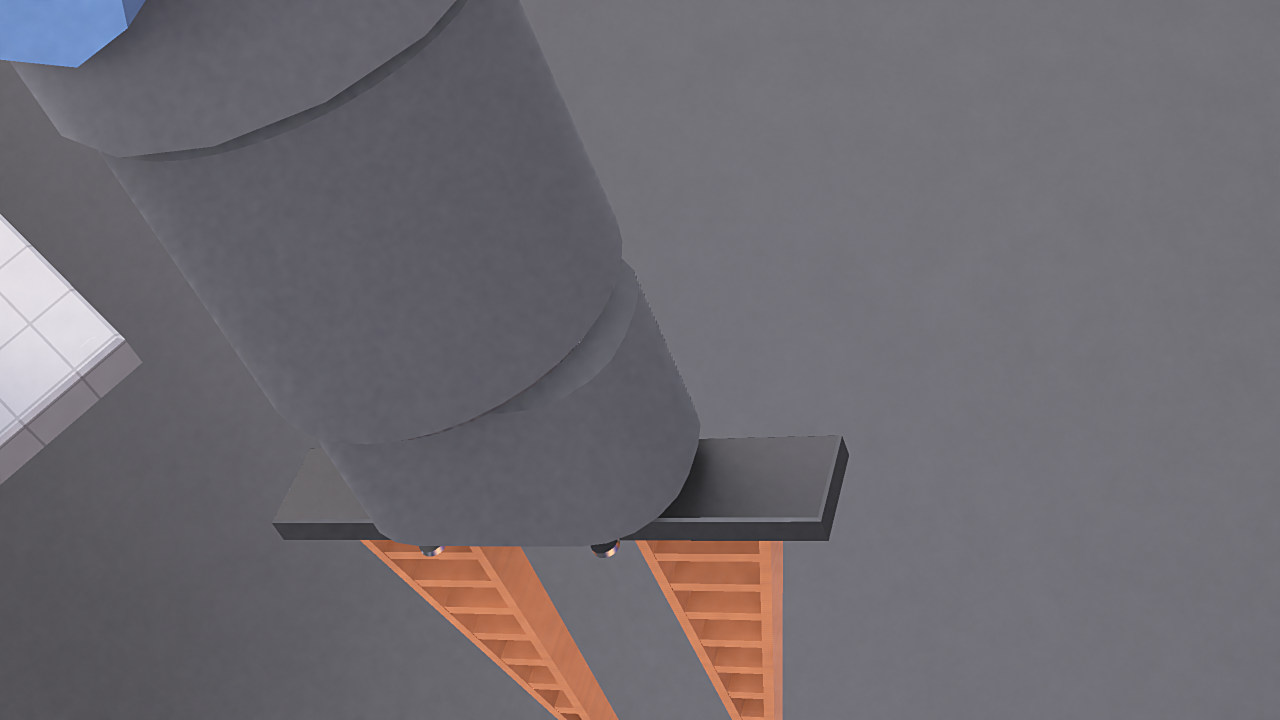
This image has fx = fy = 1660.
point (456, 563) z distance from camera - 32.4 cm
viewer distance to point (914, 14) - 175.4 cm
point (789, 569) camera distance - 152.8 cm
